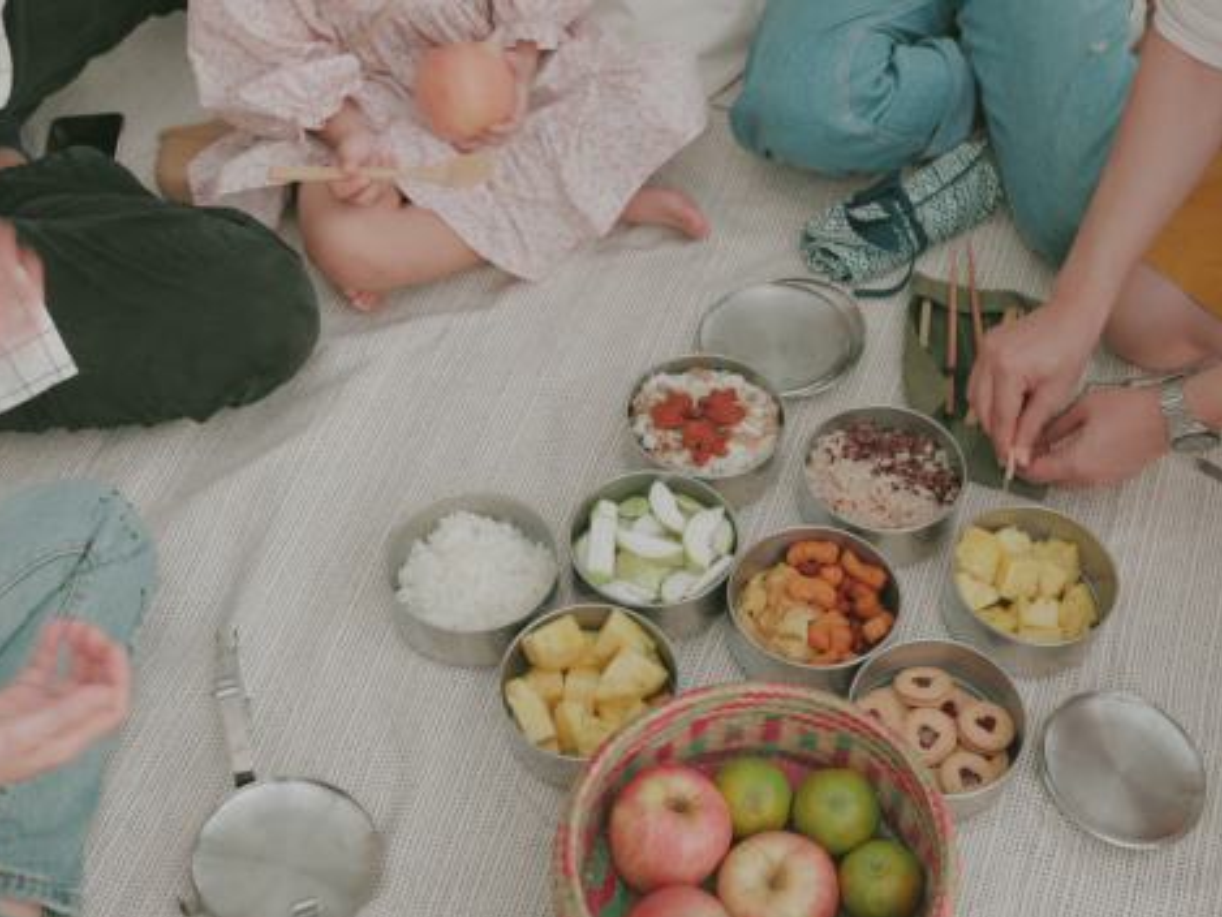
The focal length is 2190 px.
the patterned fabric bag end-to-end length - 0.19 metres
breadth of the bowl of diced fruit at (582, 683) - 0.13 metres
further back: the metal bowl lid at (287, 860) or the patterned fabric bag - the patterned fabric bag
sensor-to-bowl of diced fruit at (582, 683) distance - 1.58 metres
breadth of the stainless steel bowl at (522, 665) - 0.13 metres
